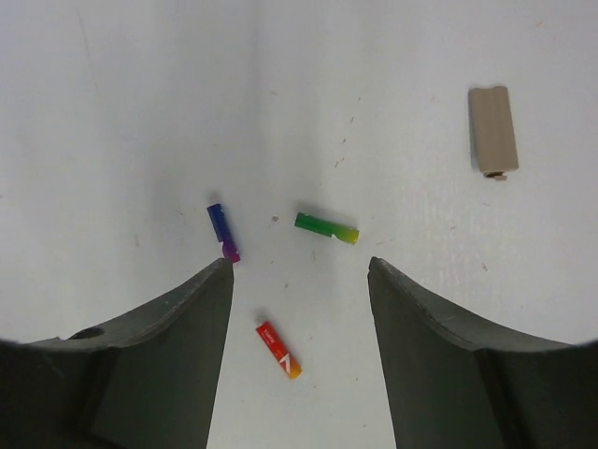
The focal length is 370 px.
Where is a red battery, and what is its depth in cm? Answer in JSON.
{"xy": [266, 331], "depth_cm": 25.1}
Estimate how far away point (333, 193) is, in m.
0.251
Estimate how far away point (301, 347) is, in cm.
25.7
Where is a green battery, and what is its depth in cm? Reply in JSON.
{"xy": [316, 224], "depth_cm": 24.5}
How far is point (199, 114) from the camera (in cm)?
25.9
